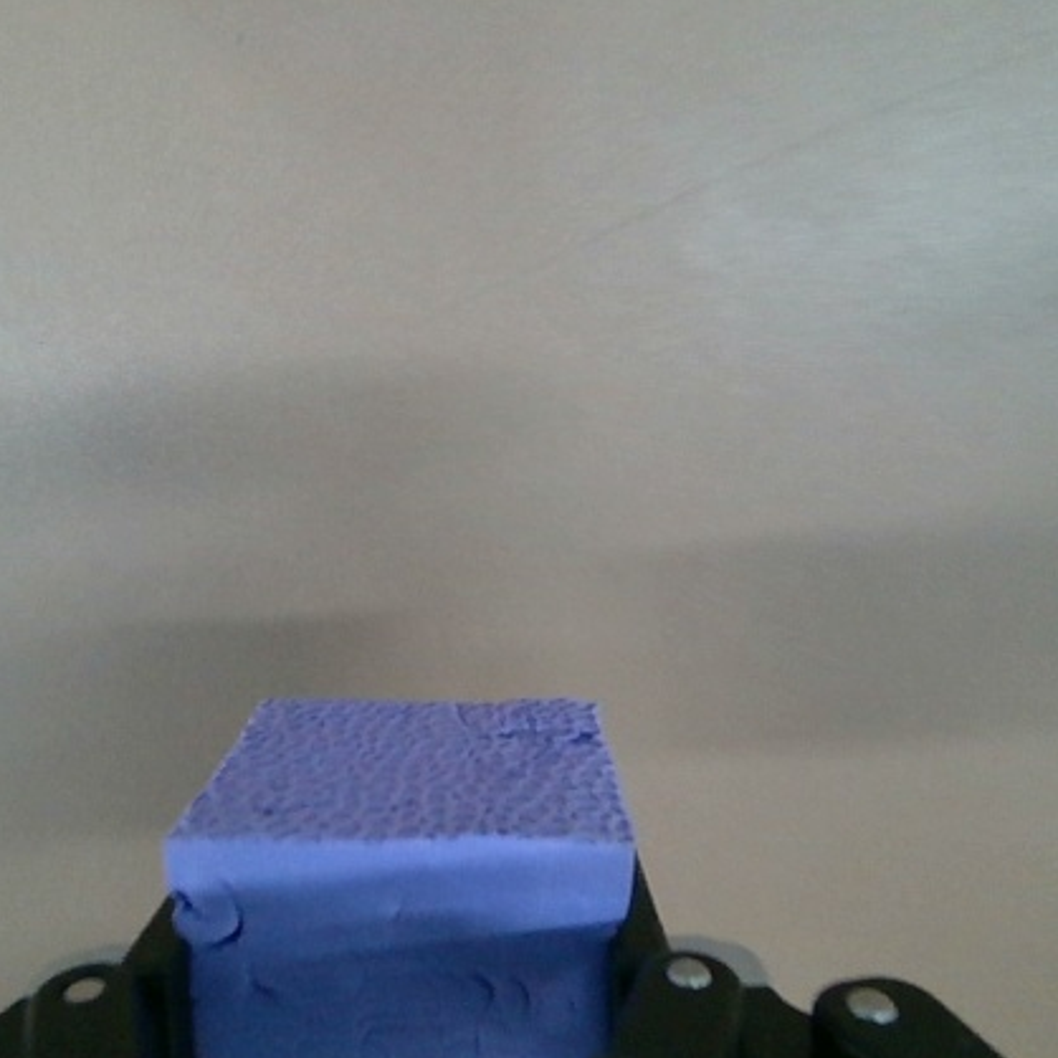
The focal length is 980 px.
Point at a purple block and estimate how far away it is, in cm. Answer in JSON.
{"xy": [401, 877], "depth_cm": 11.8}
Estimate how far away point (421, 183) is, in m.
0.27
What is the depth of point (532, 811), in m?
0.13
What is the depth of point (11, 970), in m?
0.33
